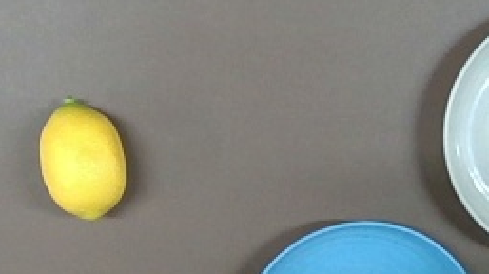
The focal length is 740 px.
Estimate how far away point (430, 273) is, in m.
0.589
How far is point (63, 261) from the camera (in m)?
0.602
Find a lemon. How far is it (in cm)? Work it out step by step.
Pixel: (82, 158)
Opposite edges: (82, 103), (82, 217)
Size in the image = 217 − 103 = 114 px
Physical size ≈ 8.4 cm
Distance = focal length × physical size ÷ size in the image = 740 × 8.4 ÷ 114 = 54.5 cm
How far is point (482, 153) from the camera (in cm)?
58.1
